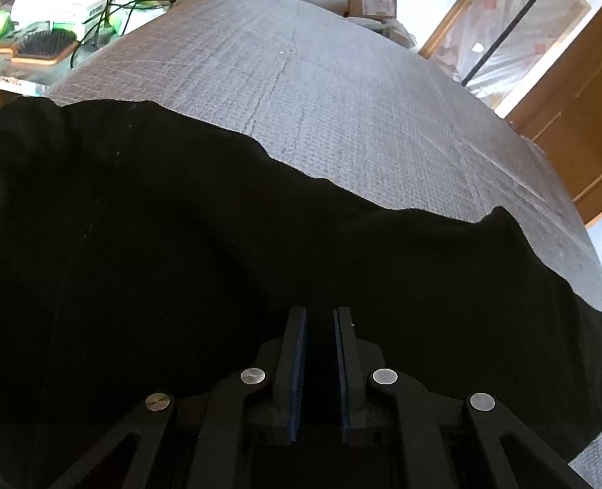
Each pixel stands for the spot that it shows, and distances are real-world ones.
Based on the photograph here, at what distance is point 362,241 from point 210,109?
12.7cm

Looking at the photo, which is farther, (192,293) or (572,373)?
(572,373)

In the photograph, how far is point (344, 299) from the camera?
5.07 inches

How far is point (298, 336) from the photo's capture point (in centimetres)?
9.5

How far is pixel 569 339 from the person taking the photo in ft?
0.58

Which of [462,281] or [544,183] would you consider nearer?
[462,281]

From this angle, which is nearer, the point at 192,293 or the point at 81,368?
the point at 81,368

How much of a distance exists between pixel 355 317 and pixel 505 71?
2062mm

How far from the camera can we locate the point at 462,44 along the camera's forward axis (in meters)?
1.31

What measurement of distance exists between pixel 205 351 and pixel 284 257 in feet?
0.16

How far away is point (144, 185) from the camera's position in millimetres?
114

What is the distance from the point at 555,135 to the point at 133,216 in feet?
5.98

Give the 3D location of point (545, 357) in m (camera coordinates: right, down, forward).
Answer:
(0.169, 0.082, 0.157)

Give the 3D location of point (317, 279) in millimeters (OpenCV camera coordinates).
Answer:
(7, 15, 128)

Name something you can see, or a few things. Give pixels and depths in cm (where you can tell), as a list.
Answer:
- hairbrush [39,49]
- black garment [224,251]: 11.6 cm
- bed [350,89]: 27.1 cm

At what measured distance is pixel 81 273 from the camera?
0.09 m

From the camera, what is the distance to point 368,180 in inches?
7.89

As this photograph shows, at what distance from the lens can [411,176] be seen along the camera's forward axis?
0.23 m
